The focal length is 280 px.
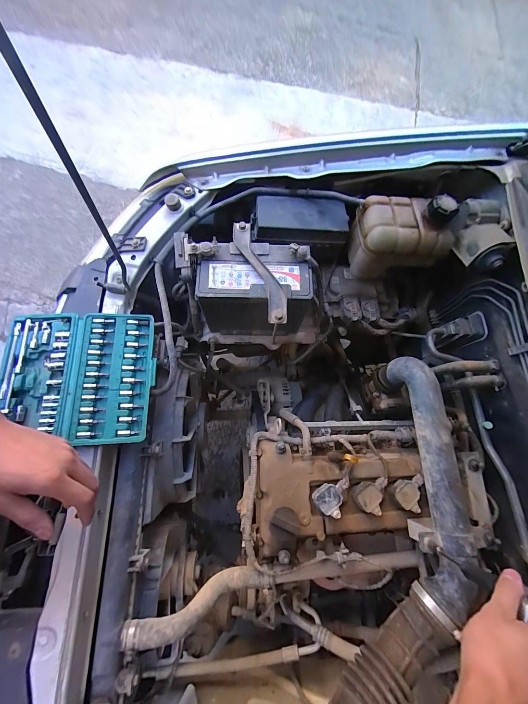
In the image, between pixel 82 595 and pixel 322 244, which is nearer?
pixel 82 595

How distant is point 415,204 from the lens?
59.9 cm

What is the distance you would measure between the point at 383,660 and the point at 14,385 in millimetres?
733

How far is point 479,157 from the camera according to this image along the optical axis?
613mm

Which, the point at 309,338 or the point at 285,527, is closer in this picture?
the point at 285,527

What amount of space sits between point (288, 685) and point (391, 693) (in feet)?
1.17

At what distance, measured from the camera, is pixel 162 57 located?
143.9 centimetres

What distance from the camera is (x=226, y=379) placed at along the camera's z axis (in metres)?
1.01

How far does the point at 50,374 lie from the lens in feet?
1.58

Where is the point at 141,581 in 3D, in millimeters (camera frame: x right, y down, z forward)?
(-222, 416, 504)

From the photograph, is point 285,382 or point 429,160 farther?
point 285,382

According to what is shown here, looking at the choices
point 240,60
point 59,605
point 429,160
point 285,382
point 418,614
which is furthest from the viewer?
point 240,60

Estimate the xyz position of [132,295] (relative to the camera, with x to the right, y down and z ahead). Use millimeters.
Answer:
(-263, -113, 558)

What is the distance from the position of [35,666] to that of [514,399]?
2.965 feet

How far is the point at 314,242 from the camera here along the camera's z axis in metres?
0.64

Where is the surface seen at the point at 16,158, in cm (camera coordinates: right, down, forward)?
(-145.1, -113.3, 162.4)

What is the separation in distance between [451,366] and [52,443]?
29.07 inches

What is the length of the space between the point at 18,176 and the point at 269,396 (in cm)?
197.7

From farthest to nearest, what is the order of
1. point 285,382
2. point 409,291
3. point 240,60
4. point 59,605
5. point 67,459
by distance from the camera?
point 240,60 > point 285,382 > point 409,291 > point 59,605 > point 67,459

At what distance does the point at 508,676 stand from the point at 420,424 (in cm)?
33.6

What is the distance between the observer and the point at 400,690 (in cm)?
39.4

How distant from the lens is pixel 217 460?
52.81 inches

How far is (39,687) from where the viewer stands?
374 mm
